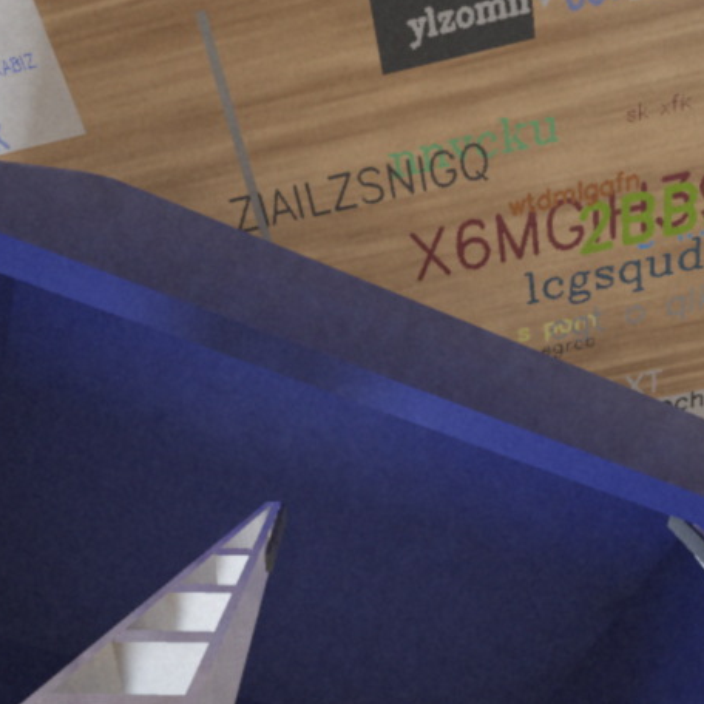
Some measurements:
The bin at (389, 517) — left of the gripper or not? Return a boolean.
True
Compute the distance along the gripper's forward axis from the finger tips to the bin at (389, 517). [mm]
About 37 mm
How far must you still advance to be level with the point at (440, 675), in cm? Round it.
About 4 cm
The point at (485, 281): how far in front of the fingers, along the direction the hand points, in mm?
About 39 mm
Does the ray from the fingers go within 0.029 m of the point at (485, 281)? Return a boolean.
False
